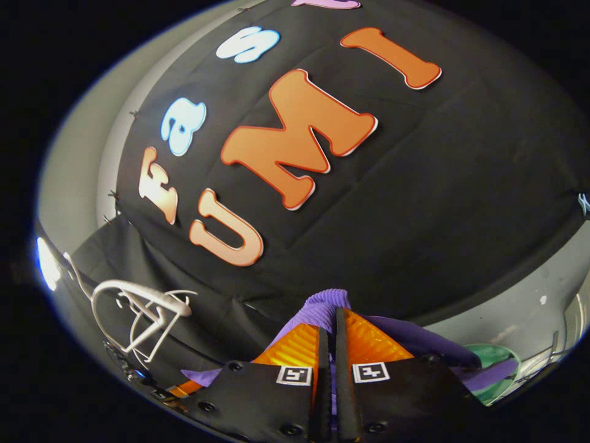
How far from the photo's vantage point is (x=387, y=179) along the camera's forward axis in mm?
491

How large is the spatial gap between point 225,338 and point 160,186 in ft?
3.079

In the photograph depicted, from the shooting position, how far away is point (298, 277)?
77.6cm

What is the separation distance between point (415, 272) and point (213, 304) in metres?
0.998

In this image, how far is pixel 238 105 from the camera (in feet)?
1.627

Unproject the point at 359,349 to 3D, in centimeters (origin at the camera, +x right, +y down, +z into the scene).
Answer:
(2.9, 7.2, 7.5)

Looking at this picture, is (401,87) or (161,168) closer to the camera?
(401,87)

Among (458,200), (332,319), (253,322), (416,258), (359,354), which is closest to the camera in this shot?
(359,354)

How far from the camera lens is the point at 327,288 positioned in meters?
0.776

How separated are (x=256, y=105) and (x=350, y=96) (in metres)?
0.267

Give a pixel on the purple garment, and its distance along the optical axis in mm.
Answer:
[324, 307], 123 mm

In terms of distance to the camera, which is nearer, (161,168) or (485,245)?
(485,245)

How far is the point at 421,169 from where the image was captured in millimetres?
444

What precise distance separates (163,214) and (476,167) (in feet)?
3.959

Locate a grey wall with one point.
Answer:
(520, 314)

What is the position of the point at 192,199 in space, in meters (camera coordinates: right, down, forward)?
(-0.396, -0.098, 0.684)

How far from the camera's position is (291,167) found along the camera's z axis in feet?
1.804

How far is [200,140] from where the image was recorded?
573 mm

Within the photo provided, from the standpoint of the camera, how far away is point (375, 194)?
0.523m

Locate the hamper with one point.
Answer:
(492, 363)
